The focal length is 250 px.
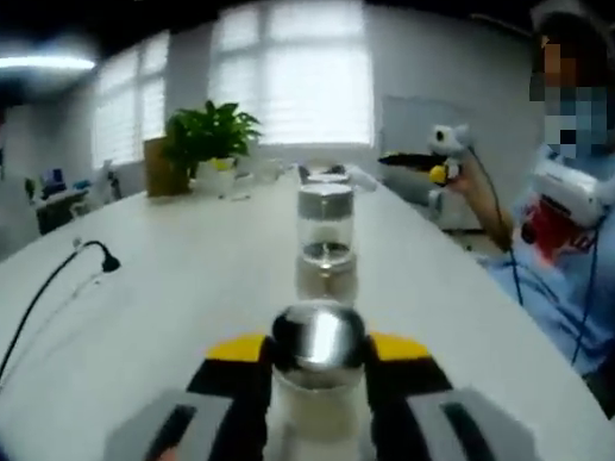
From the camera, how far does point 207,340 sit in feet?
0.679

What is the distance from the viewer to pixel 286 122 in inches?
92.94

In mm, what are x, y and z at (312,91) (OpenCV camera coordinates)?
(34, -1399, 2225)

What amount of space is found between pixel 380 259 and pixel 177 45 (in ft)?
11.101

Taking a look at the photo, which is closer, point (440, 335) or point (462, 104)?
point (440, 335)

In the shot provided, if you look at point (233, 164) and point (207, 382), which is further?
point (233, 164)

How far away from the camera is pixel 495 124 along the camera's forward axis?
1.984 meters

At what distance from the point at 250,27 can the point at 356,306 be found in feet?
9.795

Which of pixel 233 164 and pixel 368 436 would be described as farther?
pixel 233 164

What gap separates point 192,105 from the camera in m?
2.379

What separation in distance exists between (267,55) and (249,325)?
2742 mm

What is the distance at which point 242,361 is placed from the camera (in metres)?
0.087

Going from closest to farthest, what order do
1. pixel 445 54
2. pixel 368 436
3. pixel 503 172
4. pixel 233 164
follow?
pixel 368 436 < pixel 233 164 < pixel 445 54 < pixel 503 172

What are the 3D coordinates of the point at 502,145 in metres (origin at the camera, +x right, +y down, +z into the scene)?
(2.182, -0.949, 2.033)

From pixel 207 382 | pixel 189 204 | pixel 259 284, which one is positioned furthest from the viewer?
pixel 189 204

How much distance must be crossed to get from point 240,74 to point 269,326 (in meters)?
2.756

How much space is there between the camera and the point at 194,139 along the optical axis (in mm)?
803

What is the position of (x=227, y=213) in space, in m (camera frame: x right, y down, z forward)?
(-0.211, -0.043, 0.633)

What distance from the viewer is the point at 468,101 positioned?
78.10 inches

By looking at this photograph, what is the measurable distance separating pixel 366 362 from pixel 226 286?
24.1cm

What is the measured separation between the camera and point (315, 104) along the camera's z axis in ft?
7.437

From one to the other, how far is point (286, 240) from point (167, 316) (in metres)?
0.257

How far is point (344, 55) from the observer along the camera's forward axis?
205.4 cm
